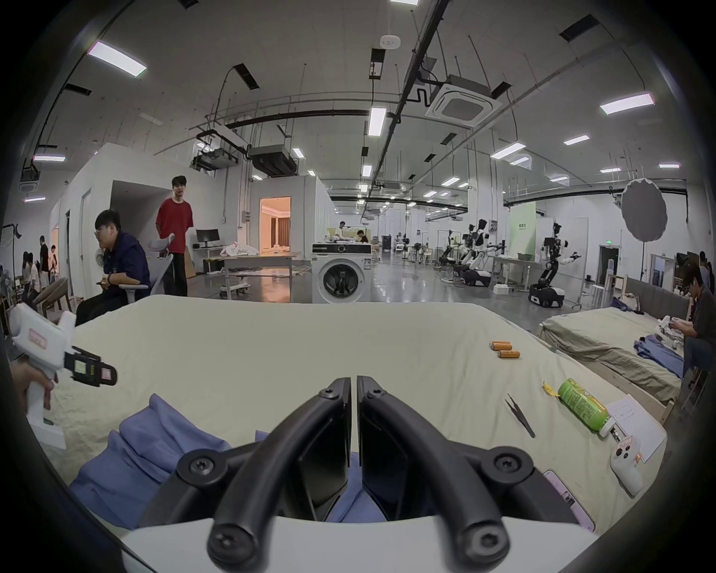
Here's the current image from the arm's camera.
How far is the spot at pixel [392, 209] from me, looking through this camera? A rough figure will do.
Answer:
7.8m
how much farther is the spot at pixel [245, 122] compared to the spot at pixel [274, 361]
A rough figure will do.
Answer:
2.9m
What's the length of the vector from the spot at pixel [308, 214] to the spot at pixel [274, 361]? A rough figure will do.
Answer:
6.7m
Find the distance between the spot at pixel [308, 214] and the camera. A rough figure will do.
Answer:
6.6m
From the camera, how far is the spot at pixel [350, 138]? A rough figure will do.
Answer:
7.1m
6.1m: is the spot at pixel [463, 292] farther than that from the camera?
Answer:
no
